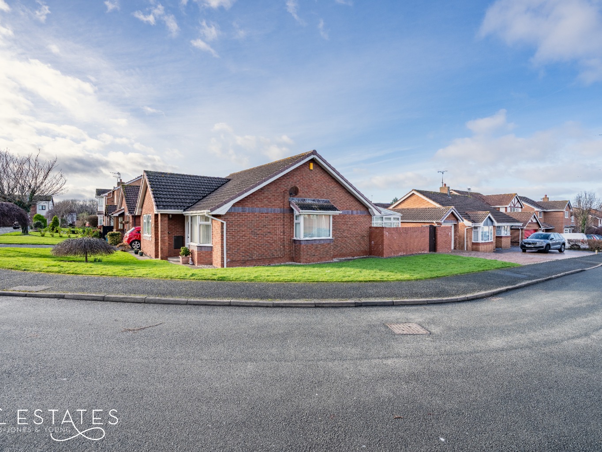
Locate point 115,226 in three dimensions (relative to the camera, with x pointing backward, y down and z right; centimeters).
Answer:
(-3175, 8, -1879)

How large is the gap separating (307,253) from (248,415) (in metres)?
12.4

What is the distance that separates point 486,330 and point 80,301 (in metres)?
10.2

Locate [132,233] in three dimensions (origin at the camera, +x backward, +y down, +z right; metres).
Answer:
(-21.60, 0.51, -11.63)

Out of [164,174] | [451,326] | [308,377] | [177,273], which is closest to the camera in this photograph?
[308,377]

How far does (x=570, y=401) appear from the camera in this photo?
3939mm

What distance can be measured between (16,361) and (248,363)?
141 inches

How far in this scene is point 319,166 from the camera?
57.3 feet

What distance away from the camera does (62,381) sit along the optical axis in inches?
169

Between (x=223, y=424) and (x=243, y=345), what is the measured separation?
219 centimetres

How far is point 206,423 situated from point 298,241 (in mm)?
12541

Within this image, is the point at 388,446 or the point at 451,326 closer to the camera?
the point at 388,446

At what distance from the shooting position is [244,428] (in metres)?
3.37

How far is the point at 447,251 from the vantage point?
24124mm

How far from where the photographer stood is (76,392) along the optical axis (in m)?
4.03

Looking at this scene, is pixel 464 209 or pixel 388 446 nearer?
pixel 388 446

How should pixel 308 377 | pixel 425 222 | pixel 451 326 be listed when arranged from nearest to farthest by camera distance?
pixel 308 377 < pixel 451 326 < pixel 425 222

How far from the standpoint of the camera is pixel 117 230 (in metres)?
30.9

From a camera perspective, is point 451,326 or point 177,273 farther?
point 177,273

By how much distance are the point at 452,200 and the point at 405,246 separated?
15.5 m

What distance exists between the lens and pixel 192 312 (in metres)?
7.65

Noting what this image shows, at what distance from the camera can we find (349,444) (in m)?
3.14

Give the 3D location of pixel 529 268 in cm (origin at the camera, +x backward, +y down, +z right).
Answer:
(-1579, 216, 1171)
